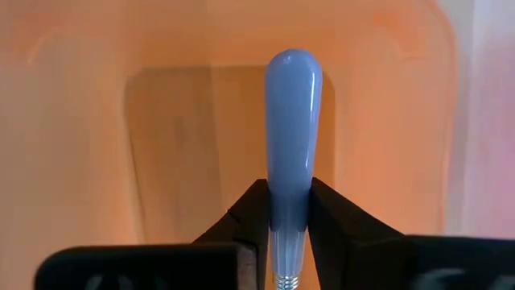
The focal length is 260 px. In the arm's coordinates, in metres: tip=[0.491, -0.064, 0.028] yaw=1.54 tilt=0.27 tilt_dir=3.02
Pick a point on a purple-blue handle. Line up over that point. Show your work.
Purple-blue handle: pixel (293, 121)
Where the gripper would land: (287, 190)
Error right in the image ≈ -0.002 m
Error up in the image ≈ 0.028 m
Image right, in the arm's axes = (cos(yaw), sin(yaw)) = (cos(1.54), sin(1.54)) = (0.031, 1.000)
Image up, in the arm's axes = (-sin(yaw), cos(yaw)) = (-1.000, 0.031)
Move = error right * image right + error up * image up = -0.002 * (0.031, 1.000) + 0.028 * (-1.000, 0.031) = (-0.028, -0.001) m
New position = tip + move = (0.491, -0.064) + (-0.028, -0.001) = (0.463, -0.065) m
Length of the move = sqrt((-0.028)^2 + (-0.001)^2) = 0.028 m
Lined up to begin with (within 0.02 m)? 0.028 >= 0.02, so no
